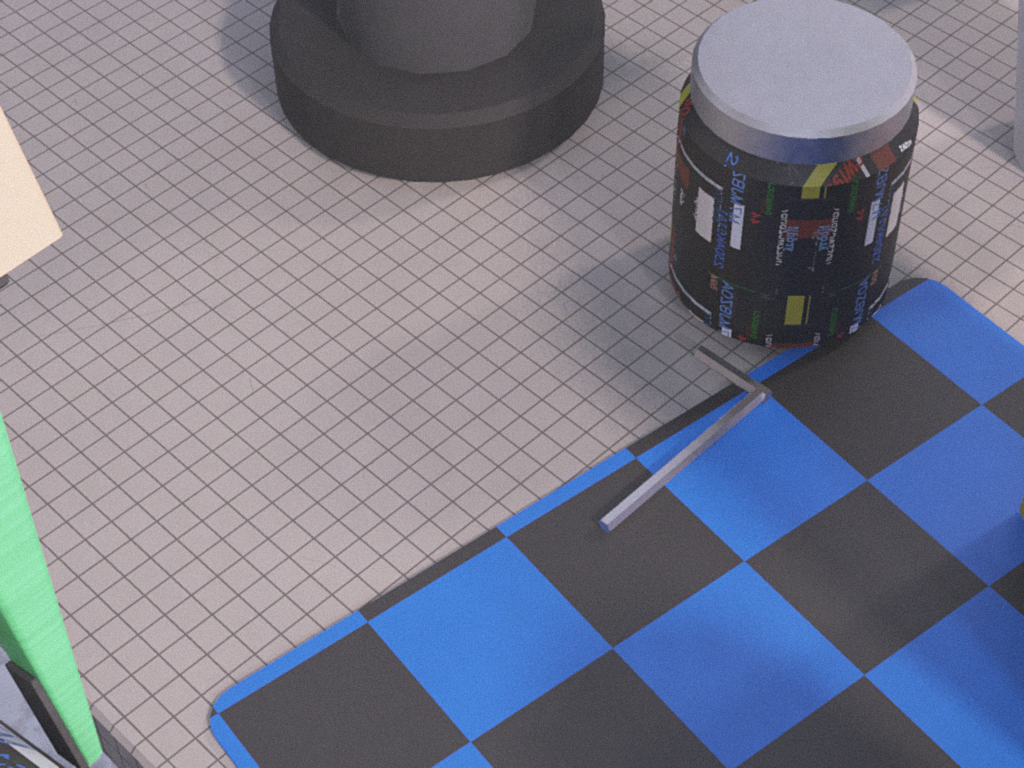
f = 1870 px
What's nearer the camera in this picture, the surface at <438, 32> or the jar at <791, 171>?
A: the jar at <791, 171>
B: the surface at <438, 32>
Answer: A
Is the surface at <699, 119> less than 40 cm from the camera?
A: Yes
B: No
Answer: B
Checking: how far is the hex key at <700, 442> from my camera right now?
A: 101.4 cm
B: 64.6 cm
C: 41.1 cm
D: 159.4 cm
Answer: B
Find out if the surface at <497, 56> is farther than 40 cm from the camera
A: No
B: Yes
Answer: B
Is the surface at <919, 509> more remote from the camera than the surface at <277, 56>?
A: Yes
B: No
Answer: B
From the camera's point of view, is the surface at <491, 13> more than 200 cm away?
A: No
B: Yes
Answer: A
Estimate the distance from the camera to the surface at <735, 285>.
A: 21.8 cm
B: 37.9 cm
C: 114.3 cm
D: 65.8 cm
Answer: D
